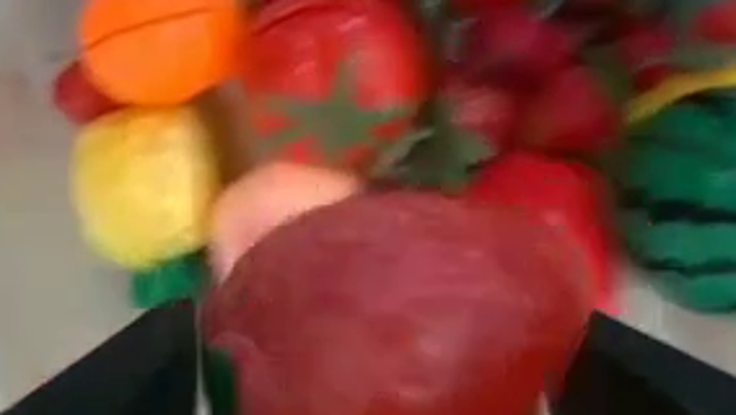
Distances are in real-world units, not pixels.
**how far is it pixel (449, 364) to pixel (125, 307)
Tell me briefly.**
Looks like 26.8 cm.

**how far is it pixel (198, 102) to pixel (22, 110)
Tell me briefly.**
Looks like 9.2 cm.

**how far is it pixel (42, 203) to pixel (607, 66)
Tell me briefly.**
Looks like 21.5 cm.

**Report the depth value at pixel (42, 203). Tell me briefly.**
Depth: 32.4 cm.

